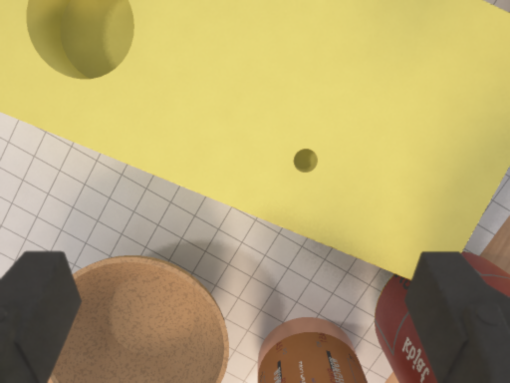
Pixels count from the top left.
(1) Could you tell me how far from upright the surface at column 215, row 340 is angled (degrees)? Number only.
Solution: 32
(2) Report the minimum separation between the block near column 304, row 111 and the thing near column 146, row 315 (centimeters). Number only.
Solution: 4
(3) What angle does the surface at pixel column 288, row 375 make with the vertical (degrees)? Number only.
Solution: 0
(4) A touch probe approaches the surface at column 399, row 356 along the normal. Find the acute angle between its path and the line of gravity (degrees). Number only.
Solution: 90
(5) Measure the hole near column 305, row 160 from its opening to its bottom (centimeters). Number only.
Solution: 1
